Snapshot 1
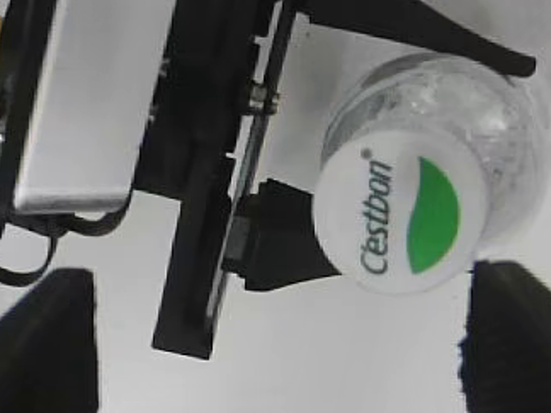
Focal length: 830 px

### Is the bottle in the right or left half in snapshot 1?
Right.

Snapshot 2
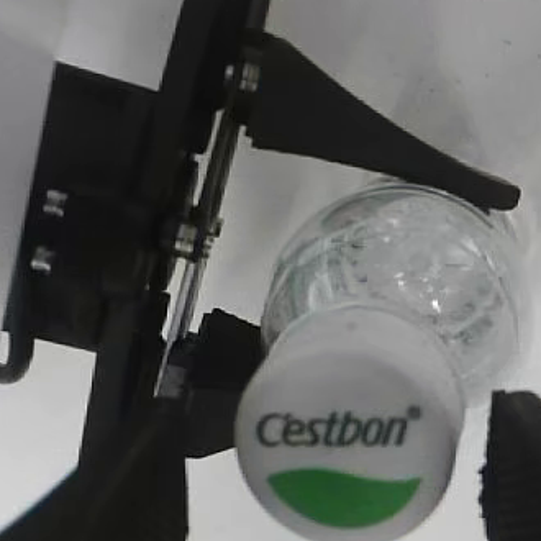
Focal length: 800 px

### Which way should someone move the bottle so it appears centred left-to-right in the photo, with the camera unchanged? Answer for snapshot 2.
Left.

